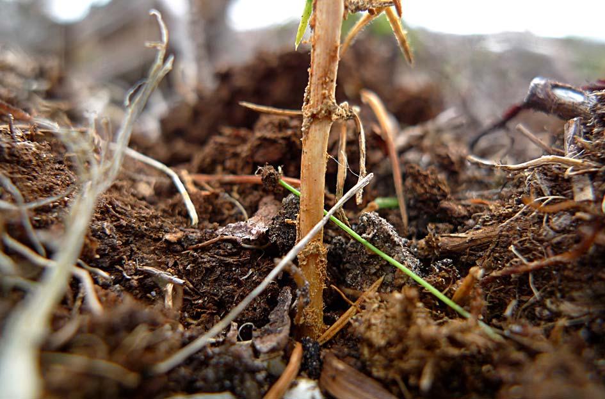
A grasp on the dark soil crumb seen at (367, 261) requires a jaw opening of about 0.6 in.
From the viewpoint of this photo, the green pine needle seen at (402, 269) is 3.2 in away.
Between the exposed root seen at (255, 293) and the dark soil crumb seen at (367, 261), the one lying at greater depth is the dark soil crumb.
